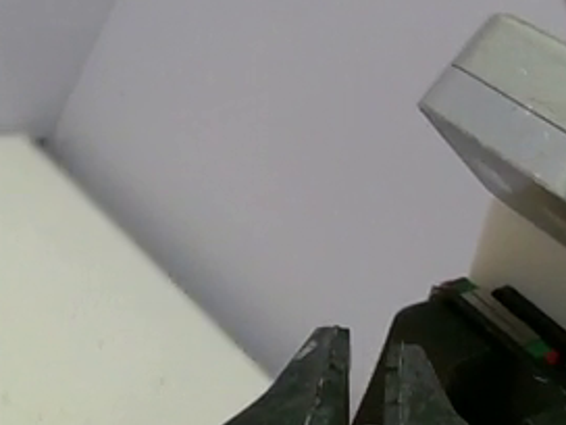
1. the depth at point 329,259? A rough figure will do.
The estimated depth of point 329,259 from the camera is 86cm.
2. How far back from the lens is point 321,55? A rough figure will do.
The scene depth at point 321,55 is 83cm.
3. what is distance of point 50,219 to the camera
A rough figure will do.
The scene depth at point 50,219 is 77cm.
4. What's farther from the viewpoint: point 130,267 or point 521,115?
Of point 130,267 and point 521,115, the one sitting further away is point 130,267.
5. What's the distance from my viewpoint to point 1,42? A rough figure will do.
From the viewpoint of this photo, point 1,42 is 89cm away.
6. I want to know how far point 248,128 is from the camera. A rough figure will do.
The range from the camera to point 248,128 is 89cm.
